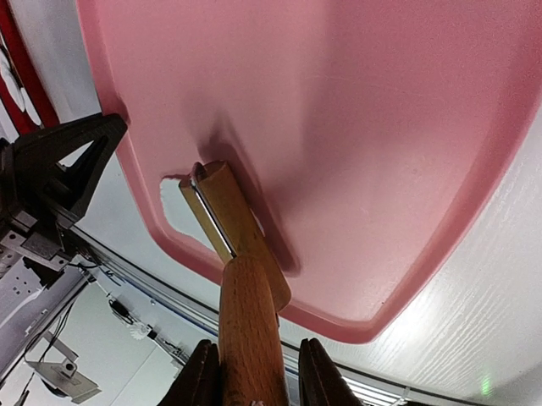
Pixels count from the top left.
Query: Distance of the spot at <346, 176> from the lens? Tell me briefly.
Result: The camera is 12.9 cm from the spot at <346, 176>.
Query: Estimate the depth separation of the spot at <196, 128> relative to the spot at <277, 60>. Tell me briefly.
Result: by 4.9 cm
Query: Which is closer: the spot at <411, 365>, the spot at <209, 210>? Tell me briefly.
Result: The spot at <209, 210> is the nearer one.
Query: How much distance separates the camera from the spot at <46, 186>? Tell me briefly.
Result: Estimated at 15.7 cm.
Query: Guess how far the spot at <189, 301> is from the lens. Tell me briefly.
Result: Roughly 38.6 cm from the viewpoint.
